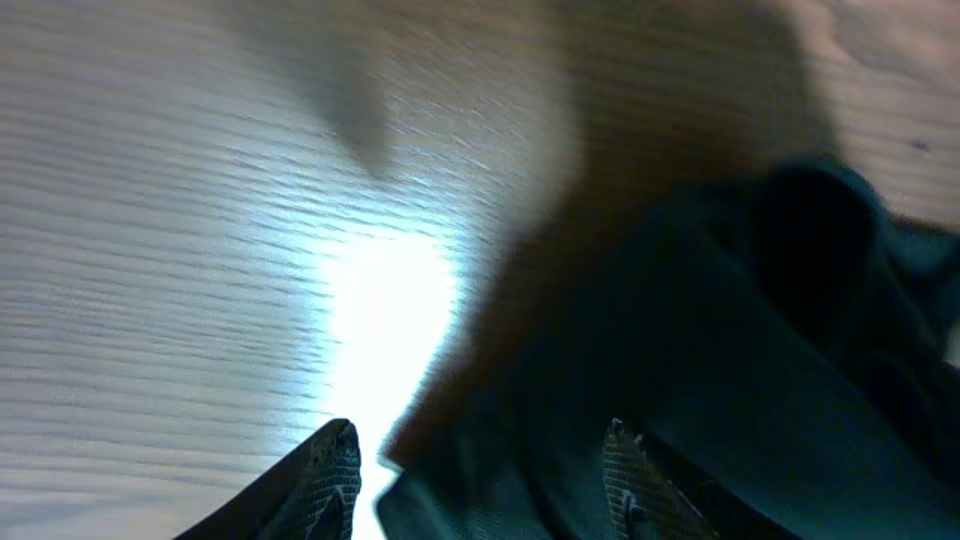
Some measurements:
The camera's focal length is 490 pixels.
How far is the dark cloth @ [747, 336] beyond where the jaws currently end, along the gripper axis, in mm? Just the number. 41
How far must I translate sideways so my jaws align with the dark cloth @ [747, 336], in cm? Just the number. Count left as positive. -7
